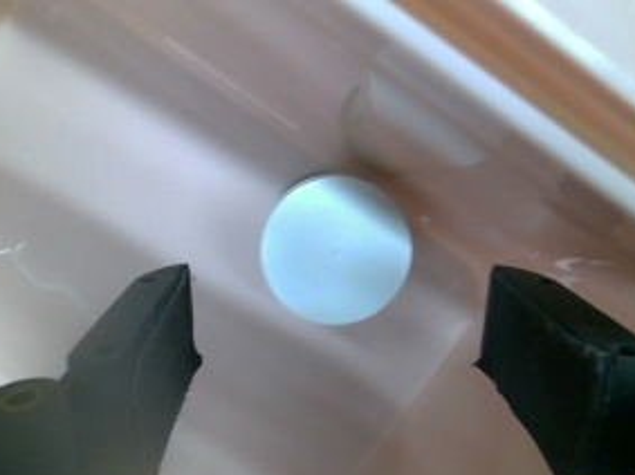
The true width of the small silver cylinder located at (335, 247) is 40 millimeters.
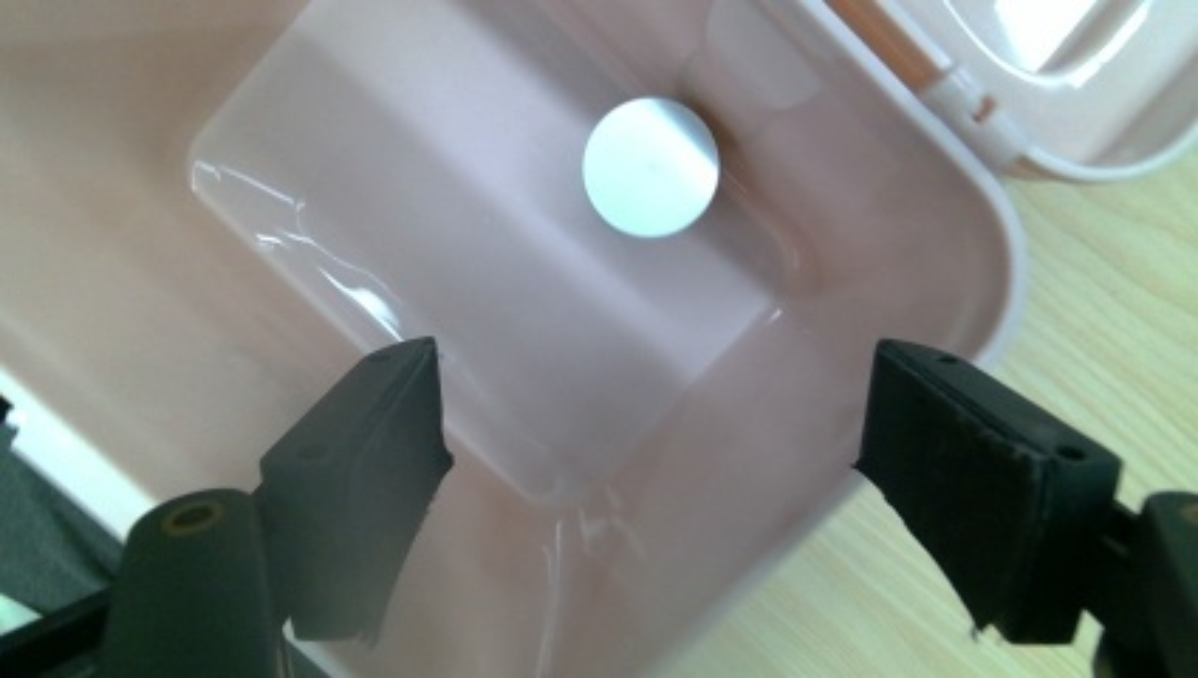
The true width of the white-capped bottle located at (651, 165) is 40 millimeters.
